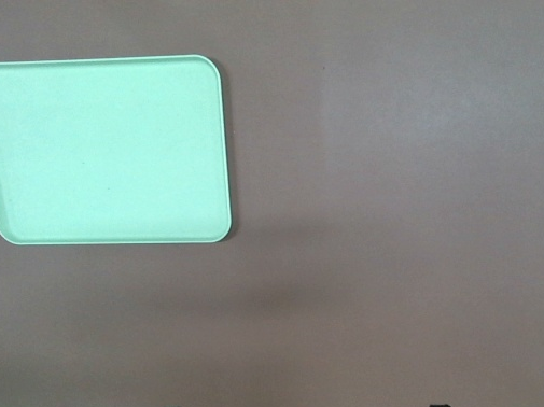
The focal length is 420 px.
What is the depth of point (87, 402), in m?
0.72
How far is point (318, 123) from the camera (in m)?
0.59
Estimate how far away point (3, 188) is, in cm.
64.1
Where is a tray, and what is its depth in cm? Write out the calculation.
Position in the image: (108, 150)
Edge pixels: (103, 59), (110, 242)
Span in the image = sqrt((110 - 103)**2 + (242 - 59)**2) = 183 px
Real span ~ 26.6 cm
Depth = focal length * real span / span in the image = 420 * 26.6 / 183 = 61.0 cm
